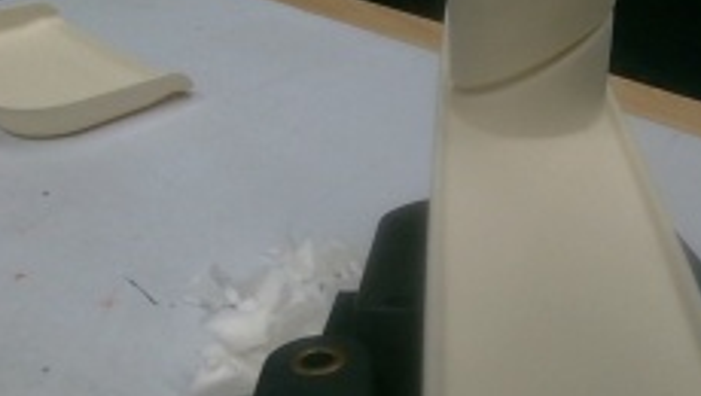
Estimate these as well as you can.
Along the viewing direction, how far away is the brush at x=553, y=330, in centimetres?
7.3 cm.
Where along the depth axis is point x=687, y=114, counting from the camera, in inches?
Maybe 17.7 in.
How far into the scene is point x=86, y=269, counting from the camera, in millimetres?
I'd estimate 300 mm.
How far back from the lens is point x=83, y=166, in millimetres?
371 mm from the camera.
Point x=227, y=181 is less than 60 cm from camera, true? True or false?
True.
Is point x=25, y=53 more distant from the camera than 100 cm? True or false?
False.
